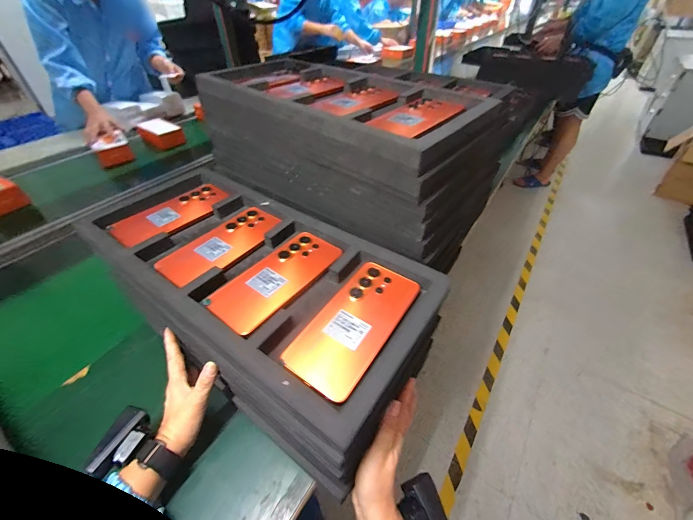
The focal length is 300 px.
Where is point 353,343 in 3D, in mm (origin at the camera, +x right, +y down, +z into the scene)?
(8, 86, 311)

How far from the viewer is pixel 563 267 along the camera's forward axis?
176.4cm

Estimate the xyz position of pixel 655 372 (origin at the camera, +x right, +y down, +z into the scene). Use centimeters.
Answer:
(123.8, 45.2, 121.1)

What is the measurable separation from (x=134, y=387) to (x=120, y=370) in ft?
0.115

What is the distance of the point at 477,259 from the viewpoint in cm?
167.0

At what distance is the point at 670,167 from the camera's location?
1930mm

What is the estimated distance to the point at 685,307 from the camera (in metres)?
1.304

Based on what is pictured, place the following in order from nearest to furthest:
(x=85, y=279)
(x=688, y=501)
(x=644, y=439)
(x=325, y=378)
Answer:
(x=325, y=378) < (x=85, y=279) < (x=688, y=501) < (x=644, y=439)

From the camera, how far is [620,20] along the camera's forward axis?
4.906 ft

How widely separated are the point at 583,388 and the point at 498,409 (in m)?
0.329

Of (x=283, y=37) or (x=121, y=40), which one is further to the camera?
(x=283, y=37)

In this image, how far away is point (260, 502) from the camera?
364 mm

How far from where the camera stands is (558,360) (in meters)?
1.242

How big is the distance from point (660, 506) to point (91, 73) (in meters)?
2.419

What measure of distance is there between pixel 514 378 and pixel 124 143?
169.3cm

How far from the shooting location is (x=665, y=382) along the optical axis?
117.0cm

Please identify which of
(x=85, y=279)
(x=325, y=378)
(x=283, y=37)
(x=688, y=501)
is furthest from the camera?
(x=283, y=37)

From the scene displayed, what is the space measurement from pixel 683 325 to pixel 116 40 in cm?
261.9

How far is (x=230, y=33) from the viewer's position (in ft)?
4.486

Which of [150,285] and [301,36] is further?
[301,36]

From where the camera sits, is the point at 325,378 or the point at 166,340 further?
the point at 166,340

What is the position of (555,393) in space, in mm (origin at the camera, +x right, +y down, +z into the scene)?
(782, 497, 1130)

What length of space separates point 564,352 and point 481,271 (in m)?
0.504
